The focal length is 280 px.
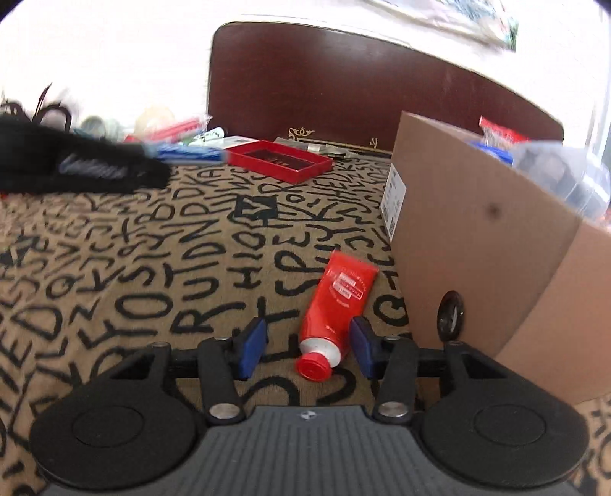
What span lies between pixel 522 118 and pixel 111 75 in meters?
0.899

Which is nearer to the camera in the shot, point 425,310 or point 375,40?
point 425,310

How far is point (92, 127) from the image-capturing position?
39.8 cm

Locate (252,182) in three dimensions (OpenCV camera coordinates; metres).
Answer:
(-0.071, -0.097, 0.331)

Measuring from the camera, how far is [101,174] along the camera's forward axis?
12.0cm

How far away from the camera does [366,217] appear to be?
290 millimetres

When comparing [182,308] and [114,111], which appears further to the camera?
[114,111]

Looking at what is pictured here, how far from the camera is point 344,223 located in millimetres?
273

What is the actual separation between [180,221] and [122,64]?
45.4 cm

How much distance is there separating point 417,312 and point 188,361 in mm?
132

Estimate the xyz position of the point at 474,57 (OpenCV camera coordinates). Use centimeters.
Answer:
(34.8, -43.6, 41.4)

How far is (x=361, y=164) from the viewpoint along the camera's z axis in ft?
1.508

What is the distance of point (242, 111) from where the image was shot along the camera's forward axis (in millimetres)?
460

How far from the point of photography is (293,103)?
1.507ft

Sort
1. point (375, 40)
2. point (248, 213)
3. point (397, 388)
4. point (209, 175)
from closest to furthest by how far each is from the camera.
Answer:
1. point (397, 388)
2. point (248, 213)
3. point (209, 175)
4. point (375, 40)

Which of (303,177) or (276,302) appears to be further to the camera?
(303,177)

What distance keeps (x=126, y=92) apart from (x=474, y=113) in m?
0.717

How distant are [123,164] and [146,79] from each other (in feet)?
1.516

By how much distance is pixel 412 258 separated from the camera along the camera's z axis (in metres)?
0.187

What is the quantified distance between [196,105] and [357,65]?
30.8 cm

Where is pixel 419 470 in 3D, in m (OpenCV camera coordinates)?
(0.019, 0.038, 0.038)

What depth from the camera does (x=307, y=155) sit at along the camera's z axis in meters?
0.408

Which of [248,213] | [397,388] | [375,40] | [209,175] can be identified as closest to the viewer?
[397,388]
